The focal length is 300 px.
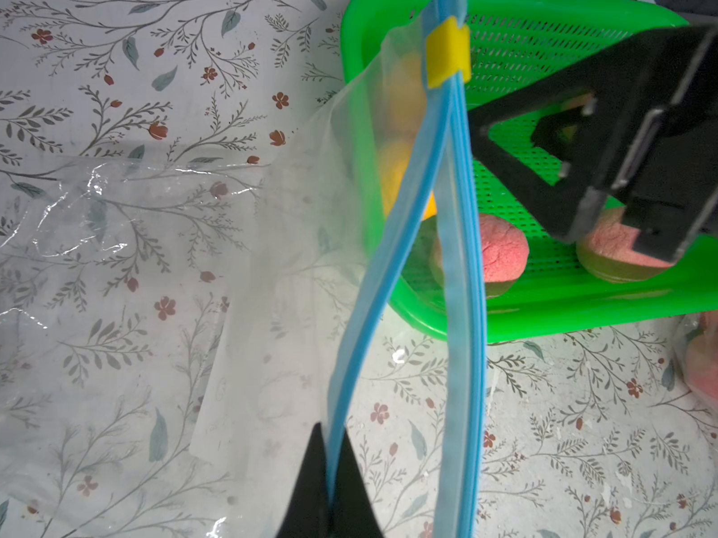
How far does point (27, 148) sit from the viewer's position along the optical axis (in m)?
0.22

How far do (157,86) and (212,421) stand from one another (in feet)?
0.92

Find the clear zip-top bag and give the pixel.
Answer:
(181, 279)

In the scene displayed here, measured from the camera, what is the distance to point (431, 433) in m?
0.27

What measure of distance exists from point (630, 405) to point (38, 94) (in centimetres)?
62.3

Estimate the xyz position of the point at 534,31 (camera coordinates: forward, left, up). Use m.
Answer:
(0.286, -0.156, 0.200)

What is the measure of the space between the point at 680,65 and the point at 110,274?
0.33 meters

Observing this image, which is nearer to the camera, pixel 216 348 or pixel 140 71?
pixel 216 348

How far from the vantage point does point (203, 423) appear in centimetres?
22.4

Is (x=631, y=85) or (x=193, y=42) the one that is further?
(x=193, y=42)

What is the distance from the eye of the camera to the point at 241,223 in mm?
260

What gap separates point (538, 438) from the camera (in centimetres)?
30.1

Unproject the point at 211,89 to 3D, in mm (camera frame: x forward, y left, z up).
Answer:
(275, 142, 160)

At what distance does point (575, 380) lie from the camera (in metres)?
0.32

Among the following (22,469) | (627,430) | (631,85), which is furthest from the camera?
(627,430)

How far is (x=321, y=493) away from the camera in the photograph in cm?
6.7

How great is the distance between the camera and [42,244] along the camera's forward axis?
0.21 m

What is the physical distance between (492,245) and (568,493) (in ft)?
0.80
